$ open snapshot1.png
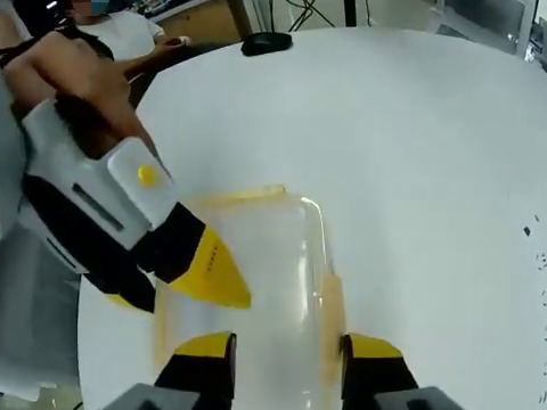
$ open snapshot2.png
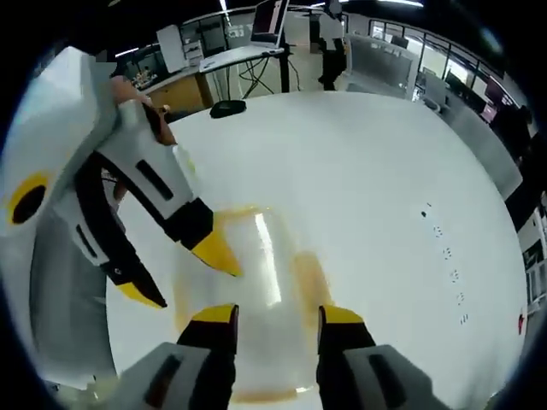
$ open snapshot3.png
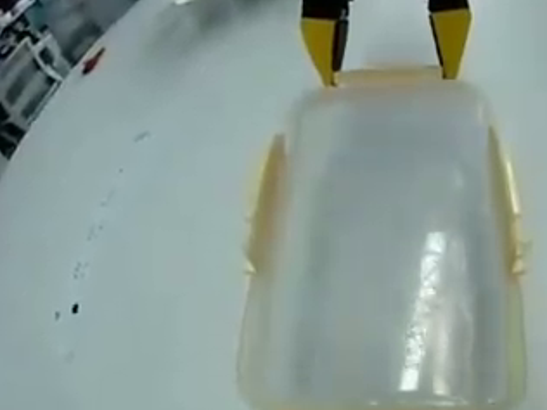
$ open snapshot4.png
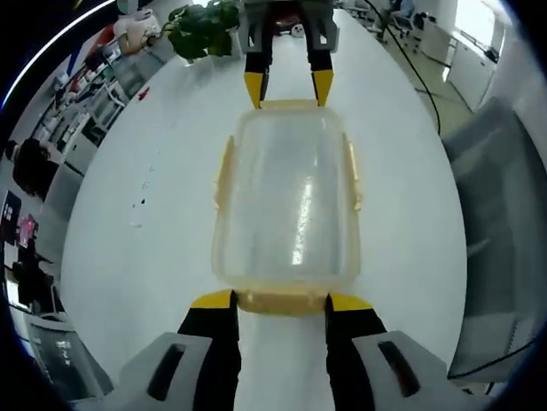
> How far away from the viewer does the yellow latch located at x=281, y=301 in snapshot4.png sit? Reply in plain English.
It's 10.8 centimeters away.
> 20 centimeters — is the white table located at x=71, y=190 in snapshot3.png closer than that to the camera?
nope
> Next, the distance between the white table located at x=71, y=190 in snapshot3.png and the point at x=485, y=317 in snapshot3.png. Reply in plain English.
47.8 centimeters
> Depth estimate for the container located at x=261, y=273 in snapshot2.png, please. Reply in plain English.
Around 21.4 centimeters.
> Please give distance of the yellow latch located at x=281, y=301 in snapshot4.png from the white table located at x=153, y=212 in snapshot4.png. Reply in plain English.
Estimated: 30.9 centimeters.
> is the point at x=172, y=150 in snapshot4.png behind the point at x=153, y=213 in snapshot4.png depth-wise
yep
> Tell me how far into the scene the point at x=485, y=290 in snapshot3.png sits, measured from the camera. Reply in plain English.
Looks like 17.6 centimeters.
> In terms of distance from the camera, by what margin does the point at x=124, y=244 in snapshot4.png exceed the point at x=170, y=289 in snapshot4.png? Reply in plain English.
It's 5.3 centimeters deeper.
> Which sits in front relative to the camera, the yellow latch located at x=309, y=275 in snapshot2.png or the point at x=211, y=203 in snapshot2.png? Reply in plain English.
The nearer one is the yellow latch located at x=309, y=275 in snapshot2.png.
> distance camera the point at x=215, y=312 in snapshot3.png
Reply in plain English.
Roughly 24.4 centimeters.
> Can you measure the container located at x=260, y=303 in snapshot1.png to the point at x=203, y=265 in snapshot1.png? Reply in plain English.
12.3 centimeters or so.
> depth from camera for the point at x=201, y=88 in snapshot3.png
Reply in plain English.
The depth is 42.1 centimeters.
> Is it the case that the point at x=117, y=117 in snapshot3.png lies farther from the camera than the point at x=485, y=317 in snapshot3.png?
yep
